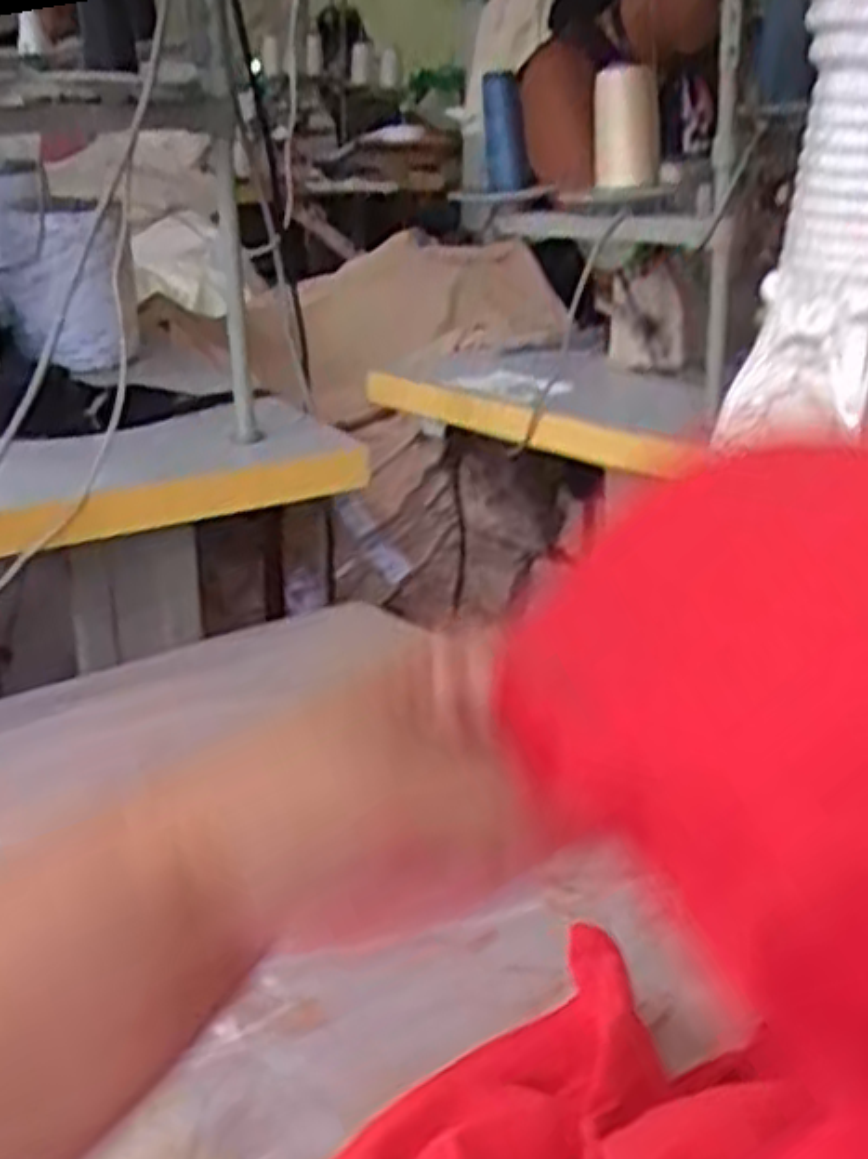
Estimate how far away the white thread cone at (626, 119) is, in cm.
103.8
